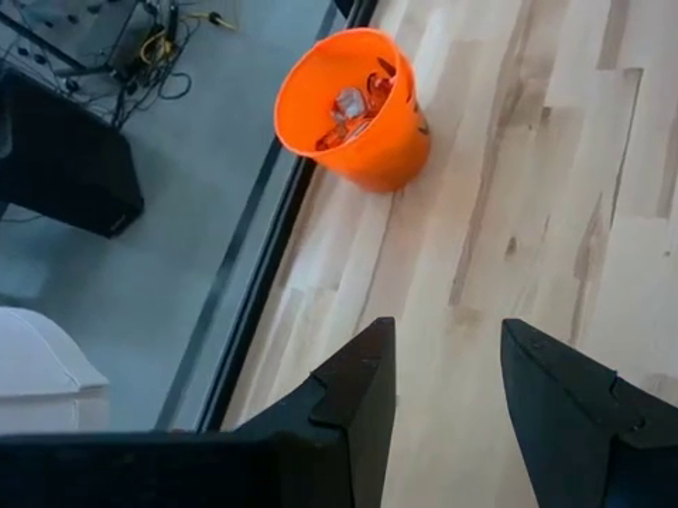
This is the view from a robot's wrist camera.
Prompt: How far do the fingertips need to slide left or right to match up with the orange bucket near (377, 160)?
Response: Left: 0.041 m.

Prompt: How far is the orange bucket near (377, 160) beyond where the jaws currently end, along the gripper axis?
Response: 0.365 m.

